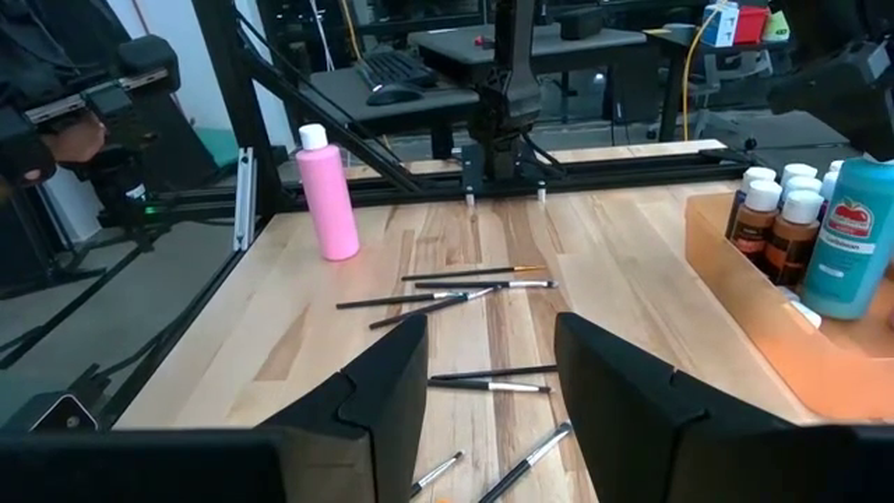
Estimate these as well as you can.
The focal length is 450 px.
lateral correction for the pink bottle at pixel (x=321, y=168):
left
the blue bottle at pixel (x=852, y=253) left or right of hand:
right
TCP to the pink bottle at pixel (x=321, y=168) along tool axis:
41.0cm
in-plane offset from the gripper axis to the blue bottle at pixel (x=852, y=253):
right: 31.7cm, down: 7.7cm
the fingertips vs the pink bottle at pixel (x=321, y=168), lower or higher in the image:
lower
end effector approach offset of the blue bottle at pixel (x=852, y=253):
25.1cm
